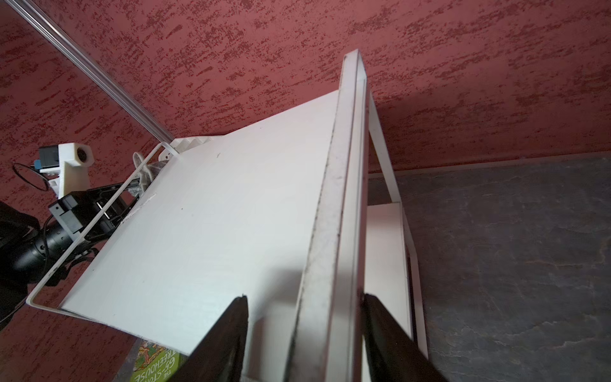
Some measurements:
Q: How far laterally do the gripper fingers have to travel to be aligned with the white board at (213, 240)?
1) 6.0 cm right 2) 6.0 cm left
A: 2
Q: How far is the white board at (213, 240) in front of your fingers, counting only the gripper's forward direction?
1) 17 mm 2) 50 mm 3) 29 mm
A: 2
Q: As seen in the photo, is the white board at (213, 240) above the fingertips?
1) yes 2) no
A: 1
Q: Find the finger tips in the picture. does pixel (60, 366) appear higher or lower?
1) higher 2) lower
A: 2
